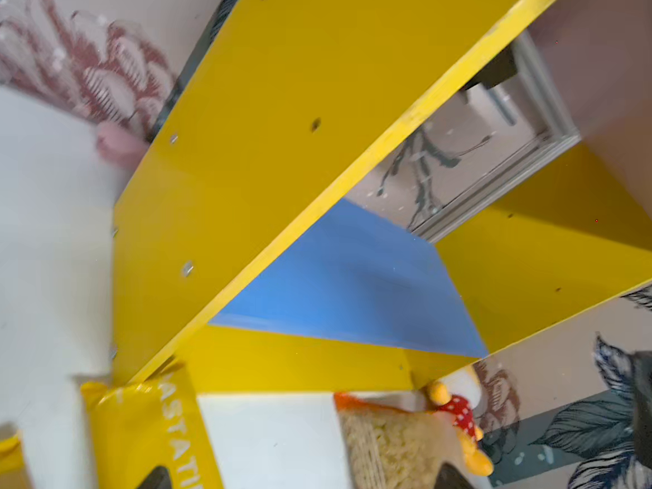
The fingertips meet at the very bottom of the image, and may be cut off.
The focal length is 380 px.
How far do the fingertips need to slide left or right to match up with the yellow pack at <145, 418> in centimetres? Return JSON. Positive means right.
Answer: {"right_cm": -11.9}
Suppose you drive the end effector forward by 11 centimeters. Would you still come up short of the yellow pack at <145, 418>? Return JSON.
Answer: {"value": true}
